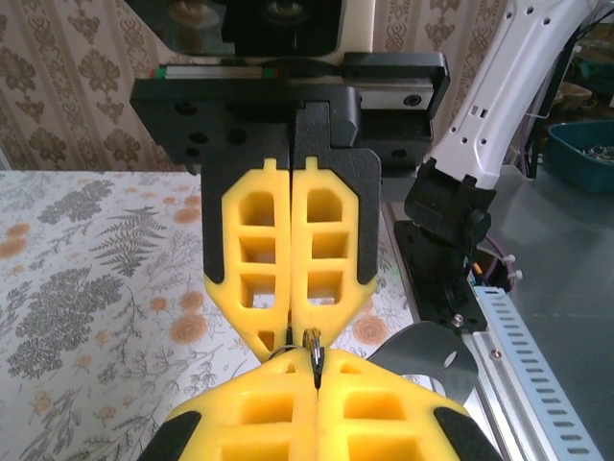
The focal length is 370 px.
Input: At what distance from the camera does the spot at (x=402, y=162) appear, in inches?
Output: 5.9 inches
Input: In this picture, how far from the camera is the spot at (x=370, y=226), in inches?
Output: 4.4 inches
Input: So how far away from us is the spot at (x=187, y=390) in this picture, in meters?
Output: 0.358 meters
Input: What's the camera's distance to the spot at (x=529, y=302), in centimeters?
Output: 45.8 centimeters
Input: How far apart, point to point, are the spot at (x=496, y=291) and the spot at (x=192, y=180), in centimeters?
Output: 51.3 centimeters
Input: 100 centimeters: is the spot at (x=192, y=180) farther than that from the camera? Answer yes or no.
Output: No
